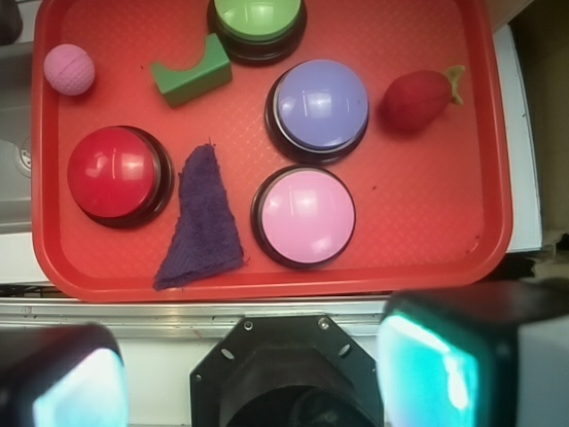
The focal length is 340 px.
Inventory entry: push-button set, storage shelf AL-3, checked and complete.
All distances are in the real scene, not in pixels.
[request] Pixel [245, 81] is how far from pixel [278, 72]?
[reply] About 31 mm
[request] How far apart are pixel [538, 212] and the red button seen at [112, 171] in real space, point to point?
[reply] About 396 mm
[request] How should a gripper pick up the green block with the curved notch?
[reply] Grip it firmly across its narrow sides
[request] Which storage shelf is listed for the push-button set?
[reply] The push-button set is listed on shelf AL-3.
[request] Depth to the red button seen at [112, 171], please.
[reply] About 255 mm
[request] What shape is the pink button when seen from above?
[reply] Round, like a circle
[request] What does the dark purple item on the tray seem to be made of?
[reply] It seems to be made of soft woven fabric, like a piece of towel.
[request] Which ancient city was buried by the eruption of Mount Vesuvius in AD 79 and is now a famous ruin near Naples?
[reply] Pompeii was buried by the eruption of Mount Vesuvius.
